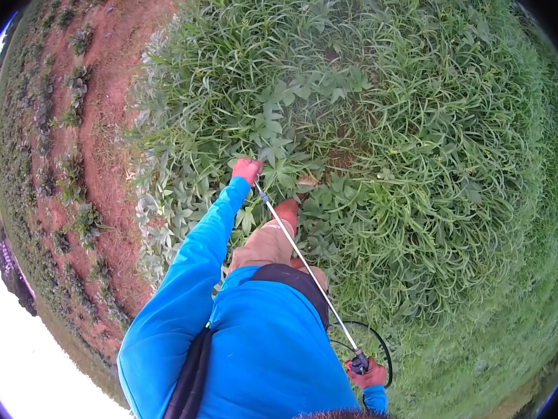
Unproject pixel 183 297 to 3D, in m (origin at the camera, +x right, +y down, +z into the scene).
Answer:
(-0.134, 0.122, 0.261)

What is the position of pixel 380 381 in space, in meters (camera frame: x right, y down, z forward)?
(0.301, 0.494, 0.419)

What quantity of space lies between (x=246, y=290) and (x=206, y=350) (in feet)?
0.906

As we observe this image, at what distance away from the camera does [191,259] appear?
379 mm

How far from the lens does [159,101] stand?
76.8 centimetres

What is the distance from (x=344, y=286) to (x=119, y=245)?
2.051 meters

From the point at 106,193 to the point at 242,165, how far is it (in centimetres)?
177.4

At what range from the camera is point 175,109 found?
833 mm

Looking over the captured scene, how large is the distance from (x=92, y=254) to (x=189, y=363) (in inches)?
105.21

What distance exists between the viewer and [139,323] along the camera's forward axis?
0.180 metres

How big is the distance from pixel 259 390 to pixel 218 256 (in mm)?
309

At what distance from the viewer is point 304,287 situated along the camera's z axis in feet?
1.673

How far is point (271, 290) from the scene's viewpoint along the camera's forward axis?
452mm

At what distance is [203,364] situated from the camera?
0.170 meters

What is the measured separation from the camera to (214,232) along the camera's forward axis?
44.1 centimetres

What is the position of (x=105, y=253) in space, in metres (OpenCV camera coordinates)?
(-1.871, 0.447, 1.711)

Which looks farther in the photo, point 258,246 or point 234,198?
point 258,246

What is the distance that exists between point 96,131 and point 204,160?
55.40 inches

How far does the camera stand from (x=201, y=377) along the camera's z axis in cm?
15.2

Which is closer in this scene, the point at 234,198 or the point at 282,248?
the point at 234,198
